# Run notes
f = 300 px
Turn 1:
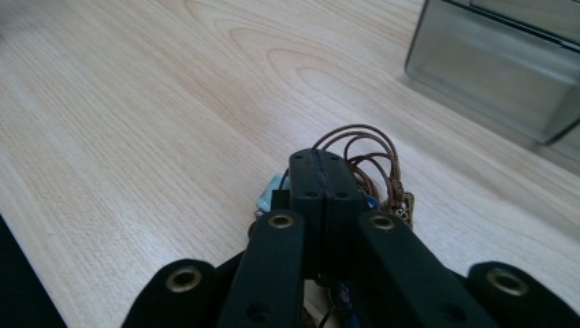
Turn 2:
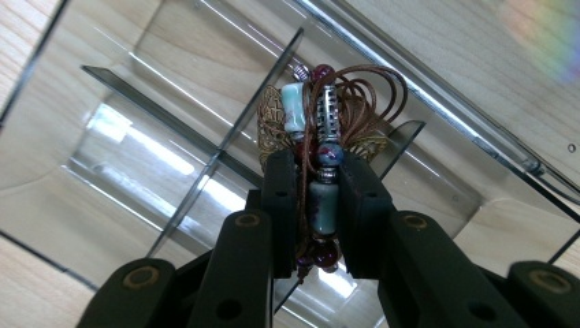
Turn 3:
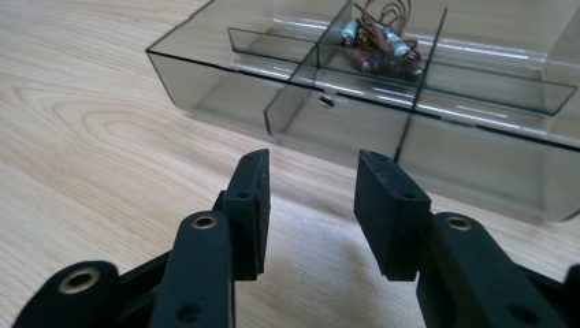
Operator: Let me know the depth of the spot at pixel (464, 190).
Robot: 12.5 cm.
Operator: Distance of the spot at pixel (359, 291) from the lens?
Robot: 10.7 cm.
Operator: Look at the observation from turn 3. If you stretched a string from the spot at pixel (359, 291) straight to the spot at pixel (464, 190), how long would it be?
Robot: 6.3 cm.
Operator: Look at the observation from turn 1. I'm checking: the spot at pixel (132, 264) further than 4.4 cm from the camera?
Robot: Yes.
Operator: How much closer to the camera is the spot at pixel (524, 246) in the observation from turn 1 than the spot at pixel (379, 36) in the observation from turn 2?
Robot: 3.3 cm.
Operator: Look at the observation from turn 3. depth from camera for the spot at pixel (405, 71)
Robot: 17.1 cm.
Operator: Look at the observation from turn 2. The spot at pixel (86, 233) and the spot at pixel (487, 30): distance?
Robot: 21.6 cm.
